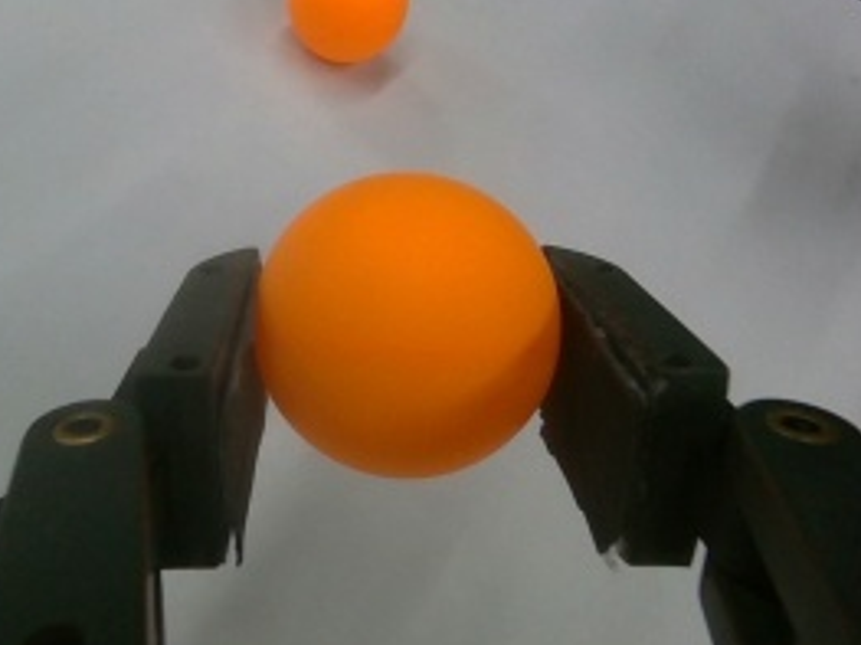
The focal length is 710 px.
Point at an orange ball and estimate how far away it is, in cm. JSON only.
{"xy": [410, 312], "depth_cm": 7.0}
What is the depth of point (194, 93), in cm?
22.2
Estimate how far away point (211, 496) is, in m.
0.072
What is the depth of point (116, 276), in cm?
18.2
